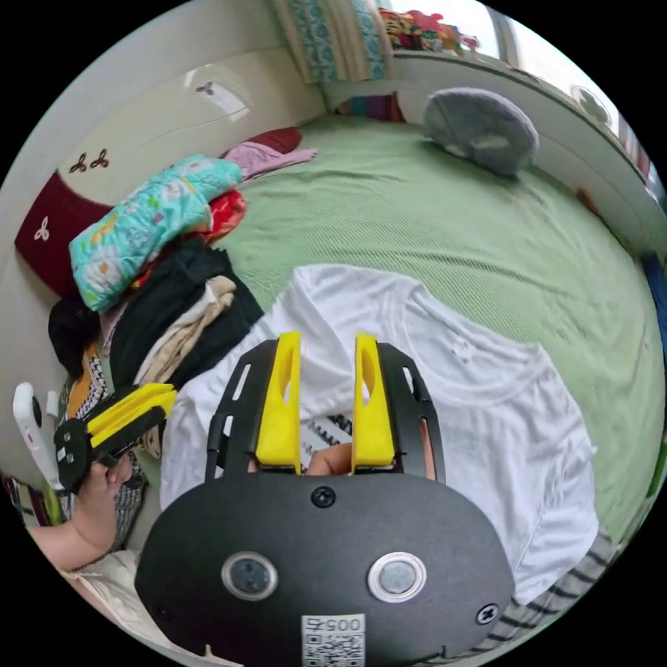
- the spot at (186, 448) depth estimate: 25.5 cm
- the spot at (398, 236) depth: 36.9 cm
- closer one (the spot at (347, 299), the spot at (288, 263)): the spot at (347, 299)
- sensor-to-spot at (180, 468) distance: 25.4 cm
